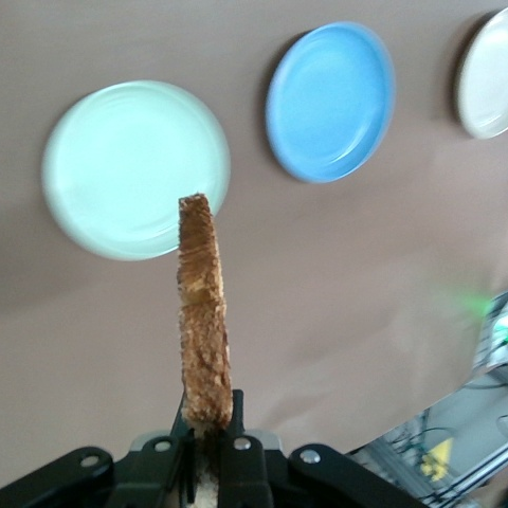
Answer with the object that is smaller in real life, the tan bread slice or the blue plate located at (331, 101). Format: JSON
Answer: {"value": "tan bread slice"}
To end up at the tan bread slice, does the pale green plate located at (135, 169) have to move farther from the camera or closer to it? Format: JSON
Answer: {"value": "closer"}
Taking the blue plate located at (331, 101) as the fixed target, in which direction, right or left, must the tan bread slice travel within the frame? Format: JSON
Answer: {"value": "right"}
the move from the pale green plate located at (135, 169) to the blue plate located at (331, 101) in camera left/right, up/down, forward/back? Report lengths in mm. Positive means right and down and forward. Format: JSON
Answer: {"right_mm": 245, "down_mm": -111, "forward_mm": 81}
